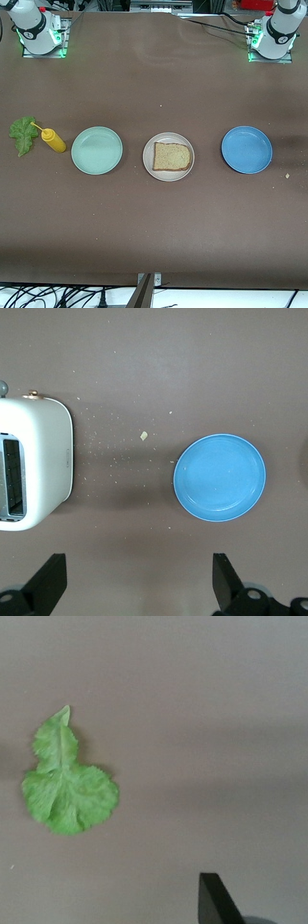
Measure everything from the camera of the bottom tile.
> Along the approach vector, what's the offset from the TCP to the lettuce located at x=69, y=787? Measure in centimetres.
31.6
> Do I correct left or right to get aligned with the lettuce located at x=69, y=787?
left
